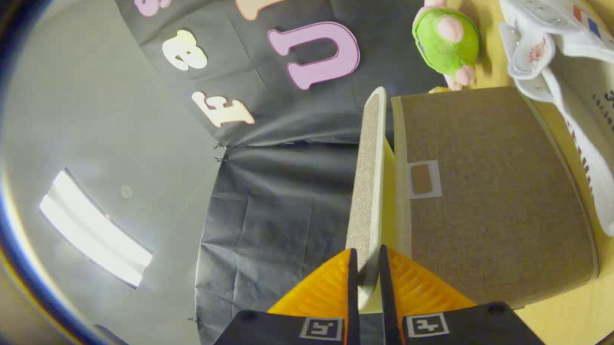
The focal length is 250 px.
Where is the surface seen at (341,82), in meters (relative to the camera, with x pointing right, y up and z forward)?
(0.123, 0.401, 0.895)

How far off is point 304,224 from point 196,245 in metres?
0.788

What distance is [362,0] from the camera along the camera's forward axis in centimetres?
56.8

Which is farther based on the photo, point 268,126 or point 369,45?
point 268,126

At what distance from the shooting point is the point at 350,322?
0.240 feet

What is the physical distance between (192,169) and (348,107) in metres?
1.048

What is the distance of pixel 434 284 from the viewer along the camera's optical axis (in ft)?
0.302

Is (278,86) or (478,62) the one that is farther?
(278,86)

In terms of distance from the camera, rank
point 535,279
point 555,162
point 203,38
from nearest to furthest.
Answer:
1. point 535,279
2. point 555,162
3. point 203,38

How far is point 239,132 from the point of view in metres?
1.367

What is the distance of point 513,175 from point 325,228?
87.9 centimetres

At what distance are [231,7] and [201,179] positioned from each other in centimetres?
115.8

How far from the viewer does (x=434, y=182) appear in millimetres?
159

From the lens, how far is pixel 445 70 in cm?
32.0

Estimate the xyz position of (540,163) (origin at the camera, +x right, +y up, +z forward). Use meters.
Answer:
(0.178, 0.004, 0.126)

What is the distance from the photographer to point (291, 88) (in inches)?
38.72

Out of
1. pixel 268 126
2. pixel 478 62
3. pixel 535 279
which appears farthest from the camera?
pixel 268 126

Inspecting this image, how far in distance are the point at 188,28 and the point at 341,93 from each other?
2.471ft

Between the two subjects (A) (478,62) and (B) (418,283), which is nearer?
(B) (418,283)

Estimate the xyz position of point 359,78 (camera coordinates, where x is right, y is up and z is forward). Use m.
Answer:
(0.187, 0.410, 0.853)

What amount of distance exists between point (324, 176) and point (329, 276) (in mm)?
985

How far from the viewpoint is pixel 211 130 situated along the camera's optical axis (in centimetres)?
141.8

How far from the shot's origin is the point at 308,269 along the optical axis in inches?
36.01
